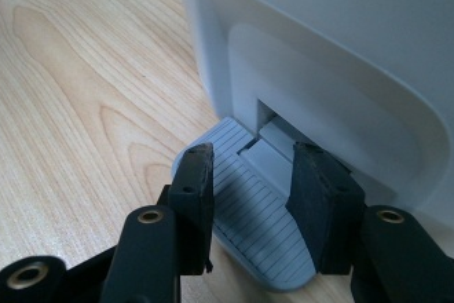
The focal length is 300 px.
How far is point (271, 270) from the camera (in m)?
0.094
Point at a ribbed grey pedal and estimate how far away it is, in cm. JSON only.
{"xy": [256, 232], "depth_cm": 9.9}
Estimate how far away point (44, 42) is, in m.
0.193
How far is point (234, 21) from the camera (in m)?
0.078
